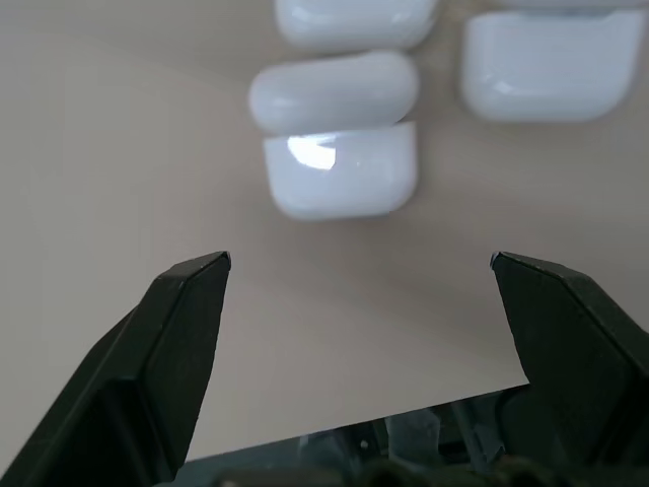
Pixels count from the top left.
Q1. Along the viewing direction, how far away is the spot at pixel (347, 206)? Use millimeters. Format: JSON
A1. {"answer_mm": 124}

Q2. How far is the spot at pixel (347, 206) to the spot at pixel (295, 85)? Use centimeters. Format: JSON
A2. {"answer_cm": 3.8}

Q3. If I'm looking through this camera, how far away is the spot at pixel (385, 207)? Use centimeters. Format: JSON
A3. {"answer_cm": 12.6}

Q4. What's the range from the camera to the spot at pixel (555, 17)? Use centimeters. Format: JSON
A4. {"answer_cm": 10.8}

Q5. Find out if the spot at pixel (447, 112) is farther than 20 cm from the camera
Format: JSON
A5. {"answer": false}

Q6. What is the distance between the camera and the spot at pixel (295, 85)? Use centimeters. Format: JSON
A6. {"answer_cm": 11.1}

